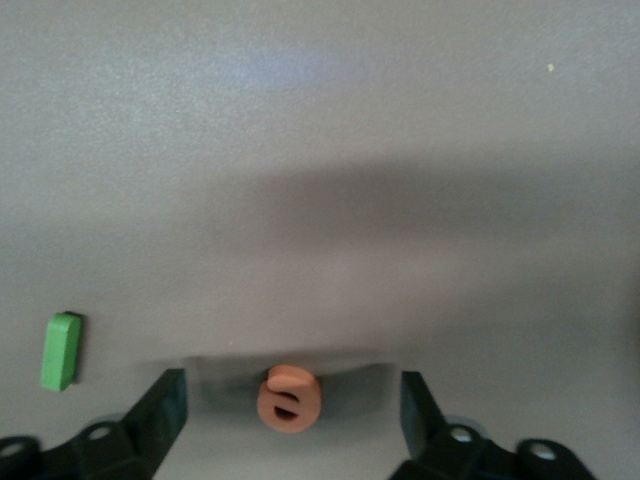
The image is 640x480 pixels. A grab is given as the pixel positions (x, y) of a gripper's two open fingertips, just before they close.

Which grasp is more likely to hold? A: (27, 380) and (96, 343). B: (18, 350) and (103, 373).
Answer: B

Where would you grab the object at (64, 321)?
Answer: [[23, 339], [102, 357]]

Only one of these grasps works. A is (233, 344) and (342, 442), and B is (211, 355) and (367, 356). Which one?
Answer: A

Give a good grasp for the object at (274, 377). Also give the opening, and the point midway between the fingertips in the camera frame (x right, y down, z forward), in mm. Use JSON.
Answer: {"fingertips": [[233, 388], [348, 404]], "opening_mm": 47, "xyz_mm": [-13, 63, 157]}

